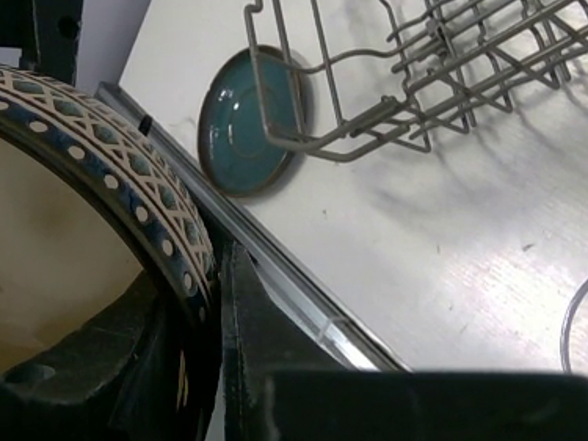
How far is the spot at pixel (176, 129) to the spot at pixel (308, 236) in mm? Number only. 237
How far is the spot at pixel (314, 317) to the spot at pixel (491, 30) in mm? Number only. 241
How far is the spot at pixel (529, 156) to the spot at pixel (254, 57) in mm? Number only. 188
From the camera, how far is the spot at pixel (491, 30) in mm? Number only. 404
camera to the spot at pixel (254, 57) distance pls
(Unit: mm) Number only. 425
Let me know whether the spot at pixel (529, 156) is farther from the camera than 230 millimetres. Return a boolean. true
